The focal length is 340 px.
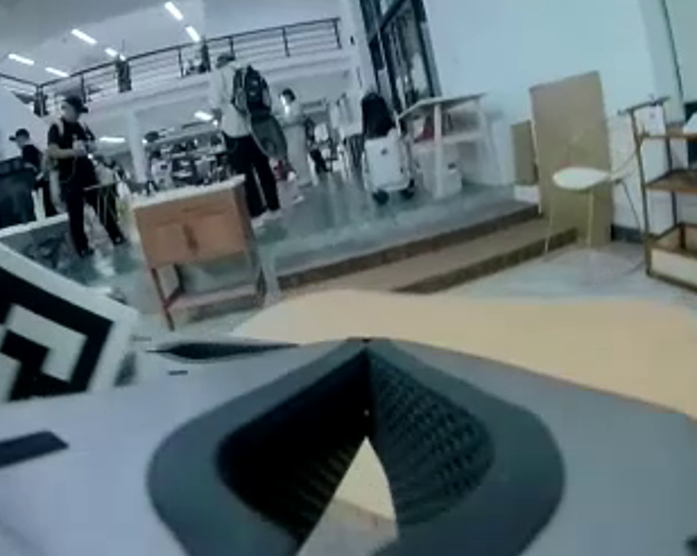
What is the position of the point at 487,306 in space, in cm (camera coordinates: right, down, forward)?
(30.3, 7.1, 74.0)

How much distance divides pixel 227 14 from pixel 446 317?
17.304ft

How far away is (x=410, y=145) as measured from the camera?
10.168 ft

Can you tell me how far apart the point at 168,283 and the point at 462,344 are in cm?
204.9

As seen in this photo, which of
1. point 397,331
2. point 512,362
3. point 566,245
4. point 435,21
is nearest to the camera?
point 512,362

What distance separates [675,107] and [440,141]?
1.524 m

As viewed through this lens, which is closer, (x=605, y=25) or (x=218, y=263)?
(x=605, y=25)

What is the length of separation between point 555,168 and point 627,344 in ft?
6.422

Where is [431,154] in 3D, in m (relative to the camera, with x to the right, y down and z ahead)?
(0.693, -1.000, 2.655)

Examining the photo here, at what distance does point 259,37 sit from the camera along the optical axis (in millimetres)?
3964

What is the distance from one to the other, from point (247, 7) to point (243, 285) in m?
4.266

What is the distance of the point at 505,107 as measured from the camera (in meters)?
2.312

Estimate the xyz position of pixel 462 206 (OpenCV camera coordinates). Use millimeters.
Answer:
(825, -486, 2353)

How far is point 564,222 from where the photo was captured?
1.987m

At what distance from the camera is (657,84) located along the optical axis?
1.096 metres

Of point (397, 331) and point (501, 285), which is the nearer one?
point (397, 331)

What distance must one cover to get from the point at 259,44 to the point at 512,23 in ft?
12.043

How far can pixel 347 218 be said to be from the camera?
261.7 centimetres

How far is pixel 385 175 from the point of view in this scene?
2.764 m

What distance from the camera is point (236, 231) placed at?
6.157 feet

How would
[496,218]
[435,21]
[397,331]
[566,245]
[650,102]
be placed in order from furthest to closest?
1. [435,21]
2. [496,218]
3. [566,245]
4. [650,102]
5. [397,331]

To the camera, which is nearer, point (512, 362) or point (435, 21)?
point (512, 362)

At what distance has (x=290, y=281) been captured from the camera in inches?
81.42
